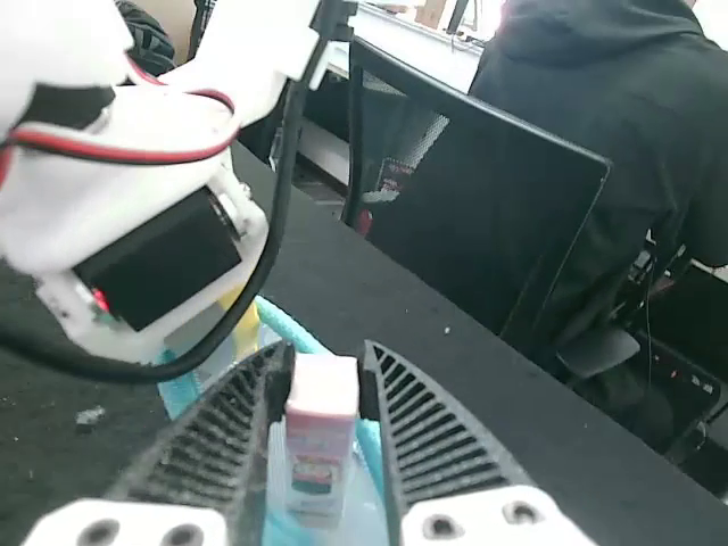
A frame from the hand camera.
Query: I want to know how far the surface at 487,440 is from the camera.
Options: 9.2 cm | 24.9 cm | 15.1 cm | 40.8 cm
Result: 9.2 cm
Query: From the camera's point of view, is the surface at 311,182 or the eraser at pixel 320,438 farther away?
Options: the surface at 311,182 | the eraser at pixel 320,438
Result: the surface at 311,182
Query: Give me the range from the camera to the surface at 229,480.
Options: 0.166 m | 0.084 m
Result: 0.084 m
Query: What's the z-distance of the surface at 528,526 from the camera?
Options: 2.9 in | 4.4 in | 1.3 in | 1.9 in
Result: 2.9 in
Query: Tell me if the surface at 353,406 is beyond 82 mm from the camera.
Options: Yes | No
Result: Yes
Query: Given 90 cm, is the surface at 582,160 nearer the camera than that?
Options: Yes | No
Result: Yes
